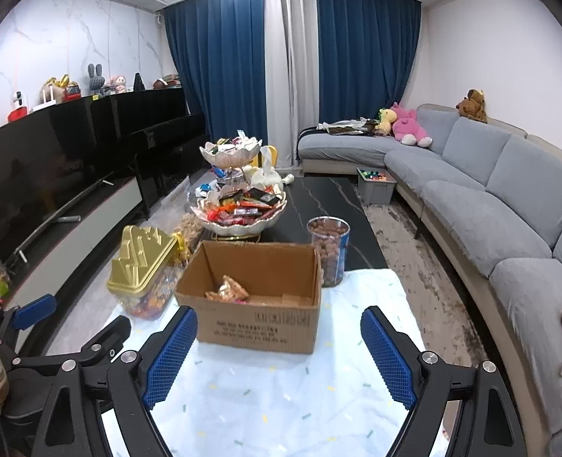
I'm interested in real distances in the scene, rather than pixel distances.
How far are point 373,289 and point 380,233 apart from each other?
1017 millimetres

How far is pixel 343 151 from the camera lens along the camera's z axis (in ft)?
6.10

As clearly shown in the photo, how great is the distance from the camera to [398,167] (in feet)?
5.02

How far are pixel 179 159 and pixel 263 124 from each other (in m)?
1.05

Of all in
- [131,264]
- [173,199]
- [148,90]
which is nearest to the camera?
[131,264]

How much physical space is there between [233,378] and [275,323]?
0.14m

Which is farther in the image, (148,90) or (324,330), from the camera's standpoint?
(148,90)

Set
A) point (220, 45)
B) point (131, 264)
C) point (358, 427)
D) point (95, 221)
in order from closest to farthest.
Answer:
1. point (358, 427)
2. point (131, 264)
3. point (95, 221)
4. point (220, 45)

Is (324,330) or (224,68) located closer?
(324,330)

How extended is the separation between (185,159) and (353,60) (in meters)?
2.14

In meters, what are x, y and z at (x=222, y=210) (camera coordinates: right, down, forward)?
(-0.169, -0.053, 0.666)

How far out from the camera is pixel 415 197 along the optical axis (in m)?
1.34

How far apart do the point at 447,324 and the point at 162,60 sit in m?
3.69

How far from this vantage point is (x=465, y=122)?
1.40m

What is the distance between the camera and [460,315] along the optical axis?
82.5 centimetres

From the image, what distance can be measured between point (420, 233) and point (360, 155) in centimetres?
83.8

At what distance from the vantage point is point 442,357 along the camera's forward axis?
2.224 ft

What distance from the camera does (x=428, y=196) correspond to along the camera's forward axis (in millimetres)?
1112

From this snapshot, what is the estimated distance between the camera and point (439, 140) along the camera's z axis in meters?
1.75

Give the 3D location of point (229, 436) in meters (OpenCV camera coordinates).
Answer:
(-0.083, 0.328, 0.260)

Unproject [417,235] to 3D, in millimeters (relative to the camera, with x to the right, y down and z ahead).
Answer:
(893, 33, 1367)

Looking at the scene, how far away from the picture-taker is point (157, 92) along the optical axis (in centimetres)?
188.0

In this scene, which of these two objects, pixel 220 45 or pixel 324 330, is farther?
pixel 220 45
